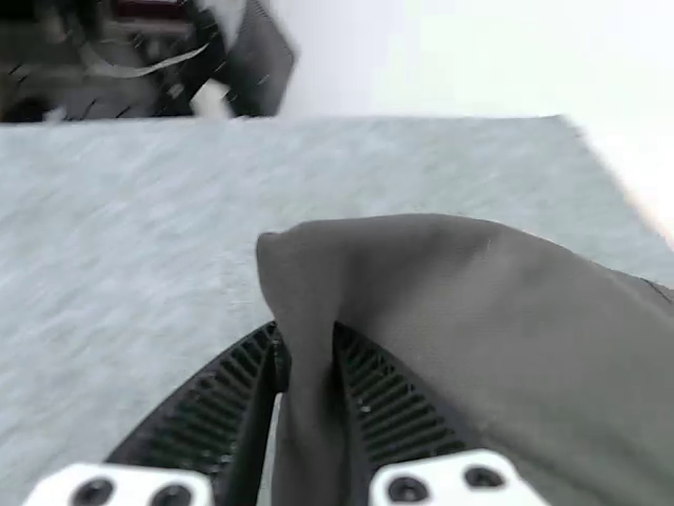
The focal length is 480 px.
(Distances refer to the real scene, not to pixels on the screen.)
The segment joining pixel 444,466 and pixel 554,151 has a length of 47.7 cm.
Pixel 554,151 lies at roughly 48.3 cm from the camera.
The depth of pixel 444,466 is 7.6 cm.
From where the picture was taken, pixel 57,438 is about 20.7 cm away.
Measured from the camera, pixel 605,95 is 51.1 cm away.
